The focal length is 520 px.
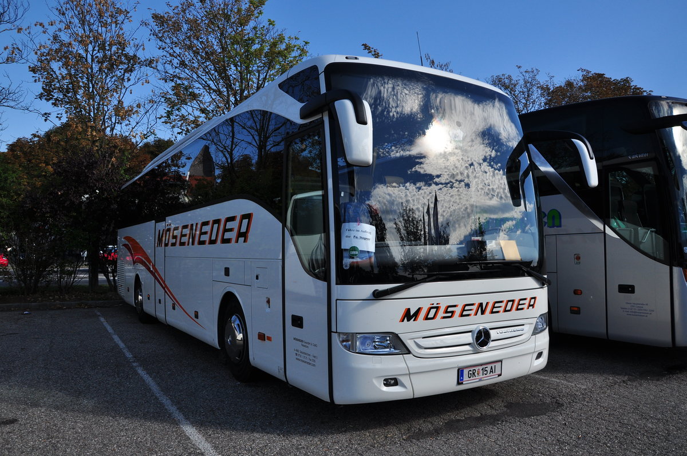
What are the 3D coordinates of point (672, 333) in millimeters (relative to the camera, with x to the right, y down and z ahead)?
(4038, 1300, 6352)

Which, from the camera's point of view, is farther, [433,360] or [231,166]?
[231,166]

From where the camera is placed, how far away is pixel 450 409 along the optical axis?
491 centimetres

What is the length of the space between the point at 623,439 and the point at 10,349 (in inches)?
321

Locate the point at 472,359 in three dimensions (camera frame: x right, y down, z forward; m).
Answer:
(1.10, 1.12, 4.41)

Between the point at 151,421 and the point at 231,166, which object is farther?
the point at 231,166

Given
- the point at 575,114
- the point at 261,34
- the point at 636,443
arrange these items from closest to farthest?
the point at 636,443, the point at 575,114, the point at 261,34

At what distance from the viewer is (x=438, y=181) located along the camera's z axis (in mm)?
4500

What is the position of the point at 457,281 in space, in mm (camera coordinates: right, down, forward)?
(968, 451, 4387)

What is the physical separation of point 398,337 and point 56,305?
11.7 meters

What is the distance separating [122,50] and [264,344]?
14.6m

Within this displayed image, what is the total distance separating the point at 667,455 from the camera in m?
3.87

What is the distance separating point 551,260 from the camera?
7.73 metres

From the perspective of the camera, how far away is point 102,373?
6445 mm

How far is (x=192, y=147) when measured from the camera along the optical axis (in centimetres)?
822

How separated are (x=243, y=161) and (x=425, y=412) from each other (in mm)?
3444

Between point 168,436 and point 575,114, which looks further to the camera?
point 575,114

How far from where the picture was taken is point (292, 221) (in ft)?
15.6

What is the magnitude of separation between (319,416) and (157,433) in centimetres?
142

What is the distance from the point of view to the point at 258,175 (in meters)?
5.62

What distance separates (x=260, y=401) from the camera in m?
5.30

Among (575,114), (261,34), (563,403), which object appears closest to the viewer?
(563,403)

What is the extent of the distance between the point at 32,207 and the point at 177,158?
7150 mm
